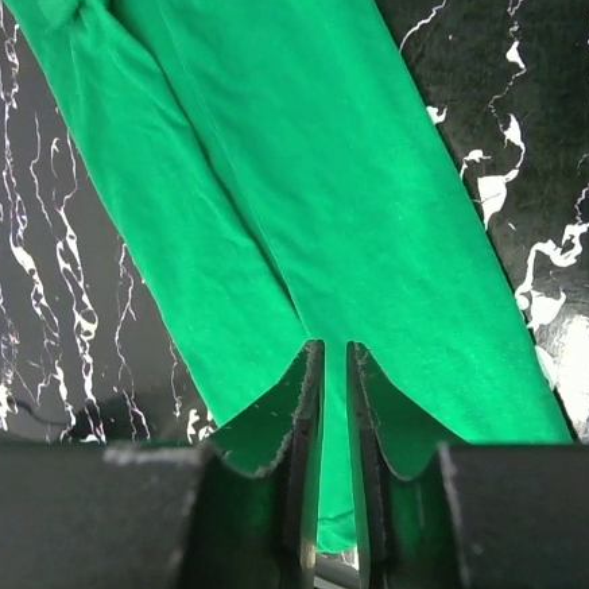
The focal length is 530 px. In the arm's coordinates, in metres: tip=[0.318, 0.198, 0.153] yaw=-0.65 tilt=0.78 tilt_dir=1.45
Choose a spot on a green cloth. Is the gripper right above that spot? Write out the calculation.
Green cloth: pixel (267, 157)
Going straight down, the gripper lands at: (455, 269)
Gap right in the image ≈ -0.105 m
Gap up in the image ≈ 0.057 m
Image right, in the arm's axes = (cos(yaw), sin(yaw)) = (cos(-0.65), sin(-0.65)) = (0.796, -0.605)
Image up, in the arm's axes = (-sin(yaw), cos(yaw)) = (0.605, 0.796)
Move = gap right × image right + gap up × image up = -0.105 × (0.796, -0.605) + 0.057 × (0.605, 0.796) = (-0.049, 0.109) m
New position = tip + move = (0.318, 0.198) + (-0.049, 0.109) = (0.269, 0.307) m
Distance to move = √((-0.049)² + 0.109²) = 0.120 m
Lined up (within 0.02 m)? 0.120 ≥ 0.02, so no
